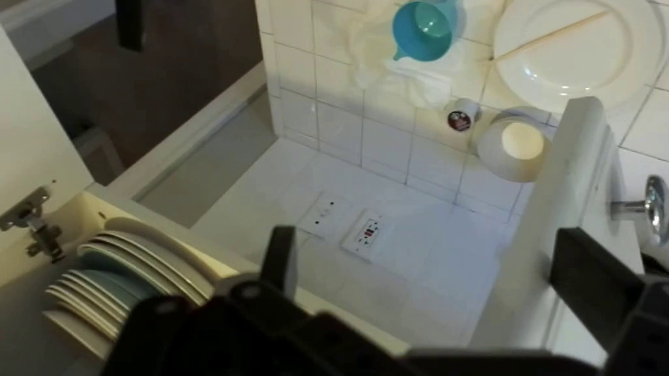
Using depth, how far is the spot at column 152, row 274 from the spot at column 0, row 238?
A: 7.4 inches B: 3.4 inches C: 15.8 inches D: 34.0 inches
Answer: A
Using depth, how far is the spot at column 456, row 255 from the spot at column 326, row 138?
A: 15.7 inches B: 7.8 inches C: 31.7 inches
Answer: A
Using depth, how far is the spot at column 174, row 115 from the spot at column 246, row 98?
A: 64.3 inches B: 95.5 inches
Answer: A
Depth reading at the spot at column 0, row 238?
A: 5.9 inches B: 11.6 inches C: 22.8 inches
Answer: C
